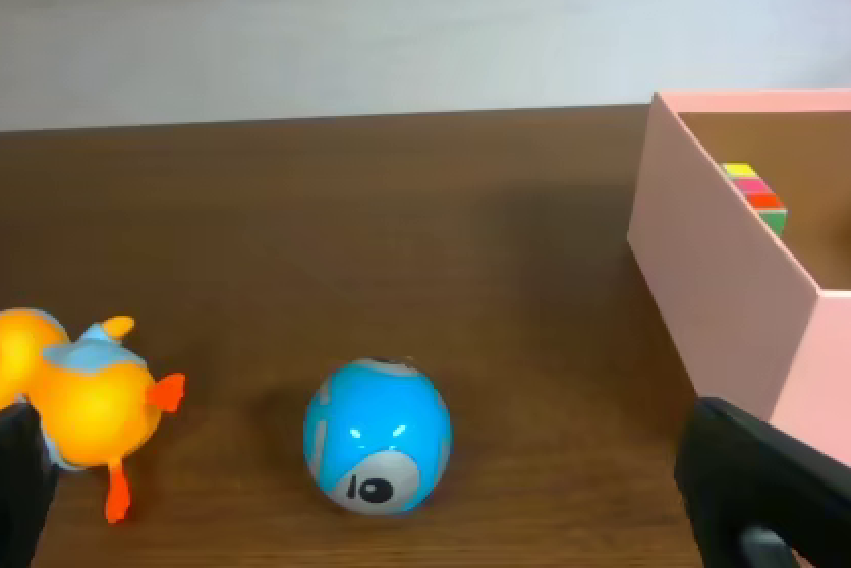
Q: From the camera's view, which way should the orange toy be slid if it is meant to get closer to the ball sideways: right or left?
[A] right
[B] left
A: [A]
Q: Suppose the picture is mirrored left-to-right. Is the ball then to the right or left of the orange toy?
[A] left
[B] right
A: [A]
